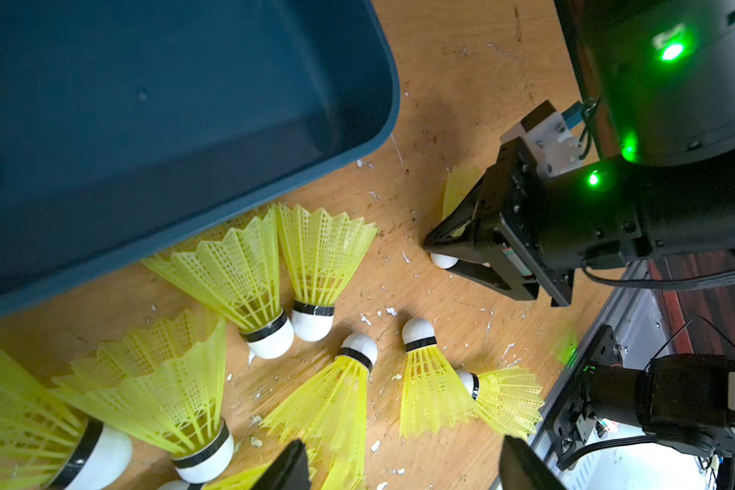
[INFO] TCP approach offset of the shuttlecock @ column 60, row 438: 0.023 metres
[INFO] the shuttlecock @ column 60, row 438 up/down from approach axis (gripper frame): down 0.025 metres
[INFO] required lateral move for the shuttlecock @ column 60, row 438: left
